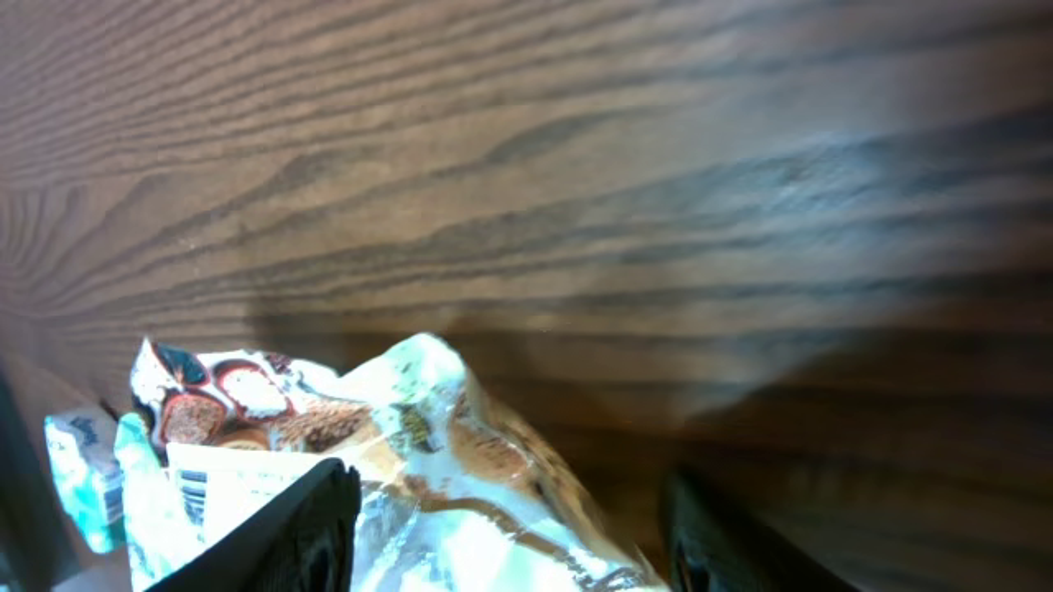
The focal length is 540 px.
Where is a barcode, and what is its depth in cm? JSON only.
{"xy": [191, 477], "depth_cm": 12.6}
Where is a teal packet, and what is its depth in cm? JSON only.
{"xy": [83, 428], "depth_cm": 28.7}
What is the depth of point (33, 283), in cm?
32.7
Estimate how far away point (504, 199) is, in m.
0.102
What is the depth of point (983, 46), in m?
0.058
